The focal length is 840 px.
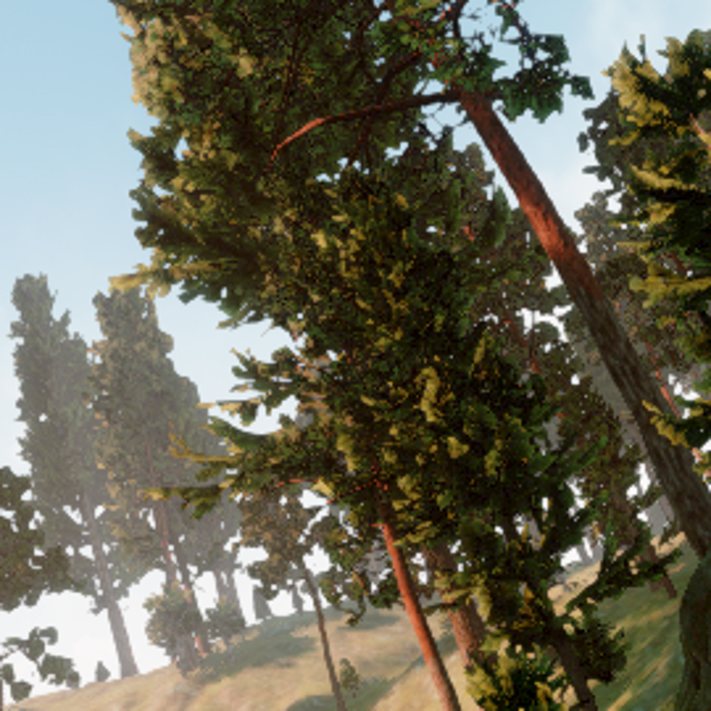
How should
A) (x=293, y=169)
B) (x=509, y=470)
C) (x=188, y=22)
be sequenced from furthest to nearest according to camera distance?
(x=188, y=22) > (x=293, y=169) > (x=509, y=470)

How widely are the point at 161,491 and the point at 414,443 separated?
17650mm

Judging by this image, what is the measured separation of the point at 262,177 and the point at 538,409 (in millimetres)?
22032

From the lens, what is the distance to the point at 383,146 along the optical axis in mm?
47150

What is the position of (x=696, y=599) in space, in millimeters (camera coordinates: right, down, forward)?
(11450, 8127, 26763)

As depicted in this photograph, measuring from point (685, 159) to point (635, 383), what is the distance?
1024 centimetres

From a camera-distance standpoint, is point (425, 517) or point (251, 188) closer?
point (425, 517)

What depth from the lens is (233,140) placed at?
1627 inches

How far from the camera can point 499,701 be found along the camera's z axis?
12.0m

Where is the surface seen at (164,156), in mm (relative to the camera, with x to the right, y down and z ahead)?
(-10080, -10727, 47658)

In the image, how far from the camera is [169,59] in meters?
39.8

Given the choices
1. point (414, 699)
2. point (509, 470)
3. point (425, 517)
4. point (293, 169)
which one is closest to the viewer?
point (509, 470)

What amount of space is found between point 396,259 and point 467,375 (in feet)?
19.3

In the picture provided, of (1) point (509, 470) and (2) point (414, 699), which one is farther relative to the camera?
(2) point (414, 699)

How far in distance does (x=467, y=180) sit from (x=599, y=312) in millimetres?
19101

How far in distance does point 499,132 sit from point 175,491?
23.5 metres

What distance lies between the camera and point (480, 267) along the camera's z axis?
4460cm

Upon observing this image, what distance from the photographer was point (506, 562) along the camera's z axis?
24.2 metres

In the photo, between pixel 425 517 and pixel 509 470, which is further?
pixel 425 517

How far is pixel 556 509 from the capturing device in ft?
83.1

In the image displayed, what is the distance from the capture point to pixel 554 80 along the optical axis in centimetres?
3120

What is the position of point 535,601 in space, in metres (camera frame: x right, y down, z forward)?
(5.41, 7.28, 24.13)

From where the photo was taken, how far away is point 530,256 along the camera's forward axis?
44.1 meters
